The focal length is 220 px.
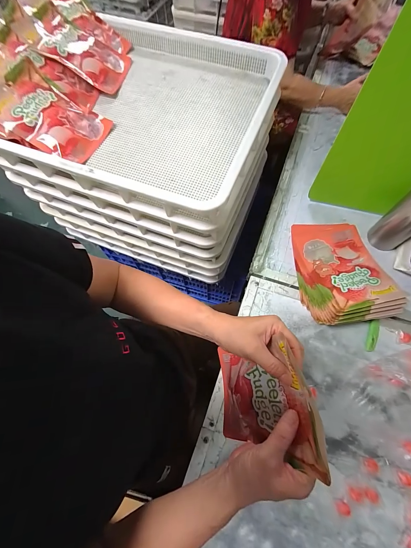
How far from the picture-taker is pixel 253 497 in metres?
0.220

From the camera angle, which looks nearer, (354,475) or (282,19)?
(354,475)

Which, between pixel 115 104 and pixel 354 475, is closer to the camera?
pixel 354 475

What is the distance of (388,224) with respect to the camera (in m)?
0.540

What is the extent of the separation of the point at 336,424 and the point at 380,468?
0.097 meters

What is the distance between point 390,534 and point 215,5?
1.619 m

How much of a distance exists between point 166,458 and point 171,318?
34.7 centimetres

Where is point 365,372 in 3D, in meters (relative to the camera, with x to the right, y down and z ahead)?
(0.337, 0.213, 0.443)

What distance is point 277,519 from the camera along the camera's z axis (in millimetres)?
351

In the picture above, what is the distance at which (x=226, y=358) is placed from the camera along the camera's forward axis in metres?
0.403

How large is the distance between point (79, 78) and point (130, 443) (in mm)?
854

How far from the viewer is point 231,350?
288 mm

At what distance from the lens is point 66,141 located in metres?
0.519

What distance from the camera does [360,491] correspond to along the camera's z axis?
0.360 m

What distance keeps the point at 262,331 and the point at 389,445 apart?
39.6 cm

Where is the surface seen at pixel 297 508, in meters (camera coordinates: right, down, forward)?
(0.168, 0.431, 0.359)

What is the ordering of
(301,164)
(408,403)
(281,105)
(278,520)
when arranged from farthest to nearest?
1. (281,105)
2. (301,164)
3. (408,403)
4. (278,520)

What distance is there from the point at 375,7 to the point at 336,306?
36.15 inches

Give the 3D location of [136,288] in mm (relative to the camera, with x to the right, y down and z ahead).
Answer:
(-113, 29, 365)

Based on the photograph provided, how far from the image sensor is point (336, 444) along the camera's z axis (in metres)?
0.399

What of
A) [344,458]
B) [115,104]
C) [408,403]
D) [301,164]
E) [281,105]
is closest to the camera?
[344,458]

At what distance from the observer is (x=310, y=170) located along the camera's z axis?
0.712m

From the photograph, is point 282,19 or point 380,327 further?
point 282,19
